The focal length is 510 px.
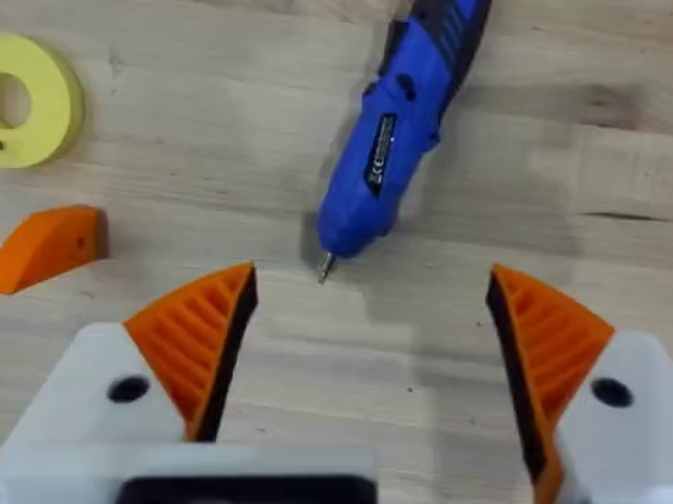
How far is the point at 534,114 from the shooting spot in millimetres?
341

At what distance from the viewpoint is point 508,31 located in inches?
13.07

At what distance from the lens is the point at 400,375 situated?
1.248 ft

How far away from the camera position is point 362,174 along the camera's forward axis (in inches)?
12.34

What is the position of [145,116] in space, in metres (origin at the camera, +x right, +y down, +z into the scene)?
(-0.135, -0.096, 0.366)

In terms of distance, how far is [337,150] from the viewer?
35.5 cm

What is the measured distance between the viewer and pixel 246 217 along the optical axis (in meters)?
0.37

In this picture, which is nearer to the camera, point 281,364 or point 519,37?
point 519,37

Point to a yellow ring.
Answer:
(10, 97)

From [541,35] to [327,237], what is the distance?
0.20 metres

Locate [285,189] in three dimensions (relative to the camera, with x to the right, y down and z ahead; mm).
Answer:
(-36, -44, 363)

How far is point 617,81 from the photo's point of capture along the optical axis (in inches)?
13.12

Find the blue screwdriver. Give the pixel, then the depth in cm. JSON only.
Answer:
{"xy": [384, 133], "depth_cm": 31.0}

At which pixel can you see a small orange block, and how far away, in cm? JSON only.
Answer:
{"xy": [42, 248], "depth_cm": 31.7}

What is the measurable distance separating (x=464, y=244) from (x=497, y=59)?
0.13 meters

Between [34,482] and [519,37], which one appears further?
[519,37]

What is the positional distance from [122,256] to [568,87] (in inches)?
13.19

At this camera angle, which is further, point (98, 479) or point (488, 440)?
point (488, 440)

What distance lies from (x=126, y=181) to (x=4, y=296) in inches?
5.18

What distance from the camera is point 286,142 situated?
35.7 cm
